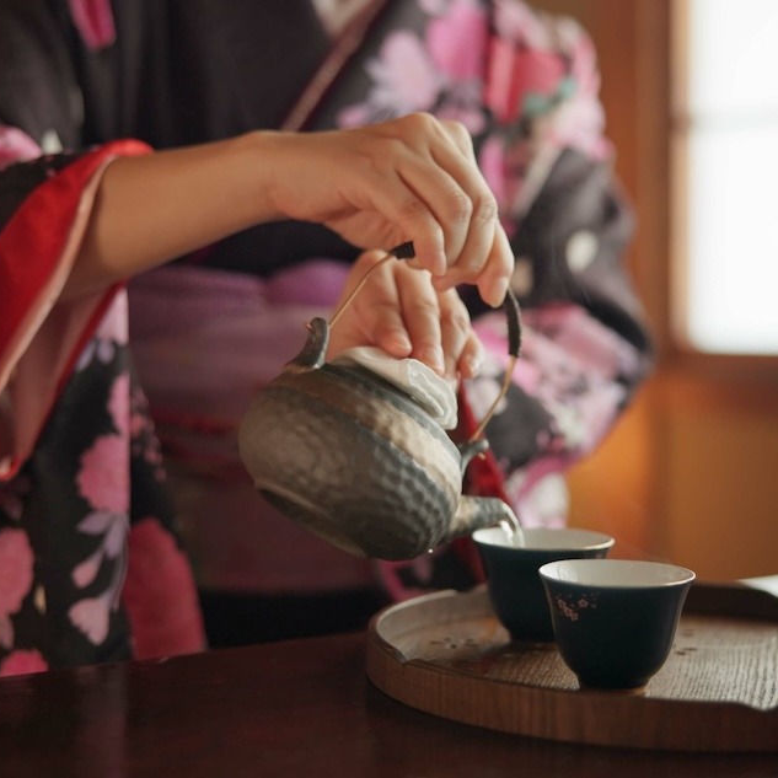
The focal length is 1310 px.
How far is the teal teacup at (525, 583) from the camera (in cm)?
90.9
